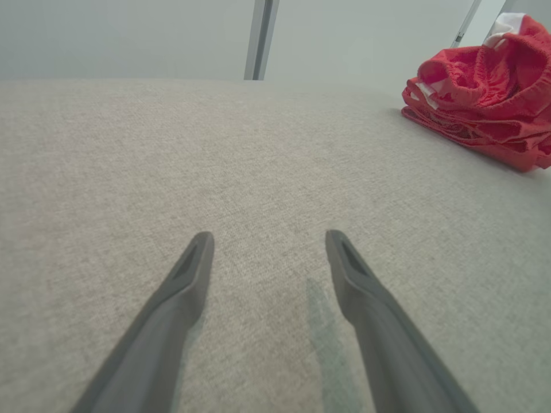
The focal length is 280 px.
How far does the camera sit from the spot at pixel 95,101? 199mm
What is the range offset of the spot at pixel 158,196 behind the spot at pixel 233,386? 49mm
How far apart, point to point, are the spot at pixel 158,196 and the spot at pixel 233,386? 88mm
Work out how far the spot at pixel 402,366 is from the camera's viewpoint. 59mm
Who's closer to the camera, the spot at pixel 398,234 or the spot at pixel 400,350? the spot at pixel 400,350
